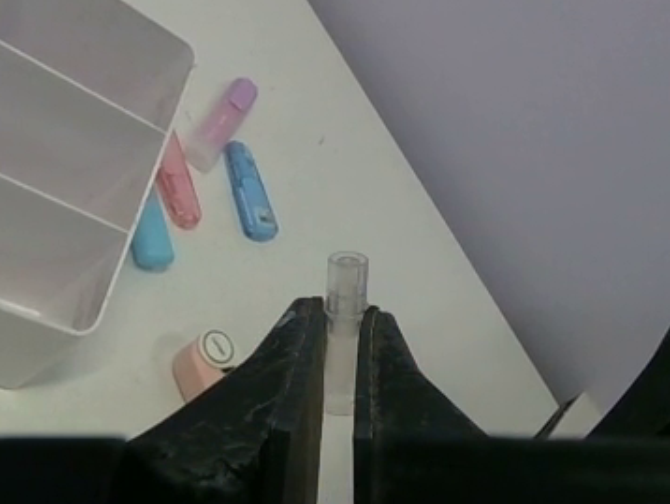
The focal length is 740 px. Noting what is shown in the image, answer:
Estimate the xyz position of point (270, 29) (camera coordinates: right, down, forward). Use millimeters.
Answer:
(-63, -218, 718)

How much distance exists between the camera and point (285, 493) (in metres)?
0.07

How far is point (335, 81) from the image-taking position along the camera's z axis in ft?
2.47

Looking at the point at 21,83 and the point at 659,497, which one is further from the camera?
the point at 21,83

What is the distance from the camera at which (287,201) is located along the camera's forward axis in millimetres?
598

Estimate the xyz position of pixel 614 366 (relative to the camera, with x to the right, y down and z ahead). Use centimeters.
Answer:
(28.5, 11.6, 73.5)

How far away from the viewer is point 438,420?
0.09 m

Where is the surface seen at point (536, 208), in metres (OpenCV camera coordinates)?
(0.207, -0.044, 0.747)

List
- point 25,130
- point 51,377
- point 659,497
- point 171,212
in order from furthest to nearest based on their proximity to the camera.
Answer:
point 171,212, point 51,377, point 25,130, point 659,497

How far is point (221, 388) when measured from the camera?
0.10m

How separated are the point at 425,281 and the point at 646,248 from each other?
0.22 metres

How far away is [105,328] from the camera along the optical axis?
42.5cm

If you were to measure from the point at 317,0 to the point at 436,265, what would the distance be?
0.35 meters

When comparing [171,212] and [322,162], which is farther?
[322,162]

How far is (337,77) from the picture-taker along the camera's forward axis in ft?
2.50

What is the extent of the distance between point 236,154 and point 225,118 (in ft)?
0.10

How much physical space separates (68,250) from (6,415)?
86mm

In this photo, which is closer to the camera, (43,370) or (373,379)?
(373,379)

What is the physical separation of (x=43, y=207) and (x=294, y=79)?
0.41 metres

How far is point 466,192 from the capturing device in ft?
2.58

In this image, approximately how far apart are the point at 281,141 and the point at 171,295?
21.3 centimetres

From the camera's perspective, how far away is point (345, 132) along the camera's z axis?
2.349 ft

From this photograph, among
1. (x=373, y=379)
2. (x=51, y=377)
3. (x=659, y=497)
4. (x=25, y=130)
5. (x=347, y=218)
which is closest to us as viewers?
(x=659, y=497)
